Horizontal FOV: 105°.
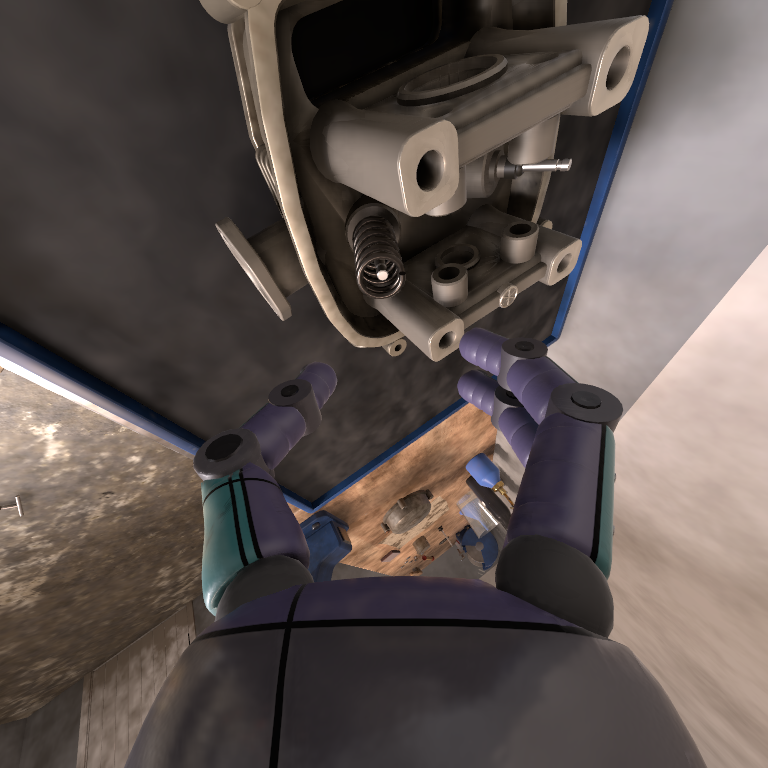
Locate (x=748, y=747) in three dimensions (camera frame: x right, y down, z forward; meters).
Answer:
(0.853, 0.851, 0.686)

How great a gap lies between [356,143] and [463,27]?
4.21 inches

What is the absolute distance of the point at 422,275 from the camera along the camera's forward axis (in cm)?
17.0

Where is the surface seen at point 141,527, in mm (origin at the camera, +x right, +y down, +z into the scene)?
(-1319, 781, 1594)

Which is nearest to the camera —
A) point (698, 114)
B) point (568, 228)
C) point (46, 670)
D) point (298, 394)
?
point (298, 394)

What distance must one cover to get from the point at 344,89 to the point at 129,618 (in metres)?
3.206

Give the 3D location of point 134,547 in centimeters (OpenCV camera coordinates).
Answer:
(-141.6, 92.8, 166.3)

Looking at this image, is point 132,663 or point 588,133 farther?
point 132,663

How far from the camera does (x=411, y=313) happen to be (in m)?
0.150

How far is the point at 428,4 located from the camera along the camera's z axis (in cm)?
14.5

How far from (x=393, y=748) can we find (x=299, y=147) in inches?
6.40

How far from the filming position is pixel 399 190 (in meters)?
0.089

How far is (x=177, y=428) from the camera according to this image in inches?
8.60

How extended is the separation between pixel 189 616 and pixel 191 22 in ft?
10.861

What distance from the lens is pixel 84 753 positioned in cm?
199.2

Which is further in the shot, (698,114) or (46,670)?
(46,670)

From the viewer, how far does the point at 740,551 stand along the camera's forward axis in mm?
406

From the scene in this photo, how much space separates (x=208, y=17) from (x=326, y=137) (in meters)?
0.067

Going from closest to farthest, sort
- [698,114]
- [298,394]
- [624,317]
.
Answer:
[298,394] < [698,114] < [624,317]

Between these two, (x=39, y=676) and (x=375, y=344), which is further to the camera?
(x=39, y=676)

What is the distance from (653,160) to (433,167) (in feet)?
0.996

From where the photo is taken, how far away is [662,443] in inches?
16.36

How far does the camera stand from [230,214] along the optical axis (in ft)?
0.512
